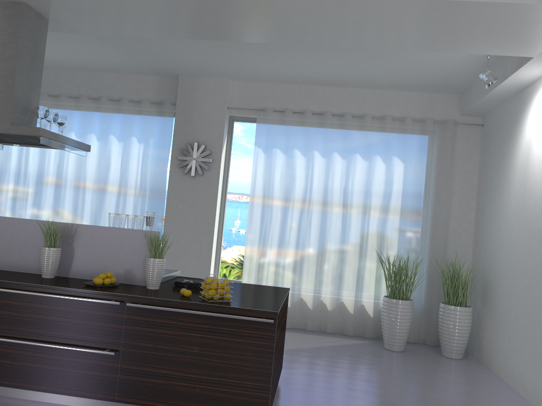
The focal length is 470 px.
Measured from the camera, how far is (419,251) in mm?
6445

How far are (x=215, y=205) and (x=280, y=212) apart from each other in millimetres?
932

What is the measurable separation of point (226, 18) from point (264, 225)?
10.8 feet

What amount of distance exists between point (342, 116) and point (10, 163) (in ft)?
16.7

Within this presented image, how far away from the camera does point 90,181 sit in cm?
702

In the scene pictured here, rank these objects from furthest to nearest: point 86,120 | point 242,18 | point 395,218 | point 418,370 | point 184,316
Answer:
1. point 86,120
2. point 395,218
3. point 418,370
4. point 242,18
5. point 184,316

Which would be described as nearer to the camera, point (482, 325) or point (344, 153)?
point (482, 325)

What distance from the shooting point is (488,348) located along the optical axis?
5.57 m

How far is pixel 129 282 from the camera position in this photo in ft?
12.6

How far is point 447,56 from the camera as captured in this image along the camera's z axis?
525 cm

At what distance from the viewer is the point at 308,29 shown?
4.16m

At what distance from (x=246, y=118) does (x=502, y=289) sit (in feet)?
13.4

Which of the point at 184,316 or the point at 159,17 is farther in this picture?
the point at 159,17

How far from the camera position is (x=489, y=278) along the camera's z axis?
226 inches

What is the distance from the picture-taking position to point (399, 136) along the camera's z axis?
21.7 feet

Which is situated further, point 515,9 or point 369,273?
point 369,273

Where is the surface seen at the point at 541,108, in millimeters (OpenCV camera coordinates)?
(2737, -962, 4755)

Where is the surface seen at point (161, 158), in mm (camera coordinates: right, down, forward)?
(-1606, -650, 6899)

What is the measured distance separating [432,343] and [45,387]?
486 cm

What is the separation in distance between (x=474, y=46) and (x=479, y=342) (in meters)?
3.68

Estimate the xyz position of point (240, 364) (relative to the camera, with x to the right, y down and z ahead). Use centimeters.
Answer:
(-21, 112, 325)

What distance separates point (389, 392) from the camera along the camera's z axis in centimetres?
434

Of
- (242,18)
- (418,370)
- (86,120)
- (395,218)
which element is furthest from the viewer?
(86,120)
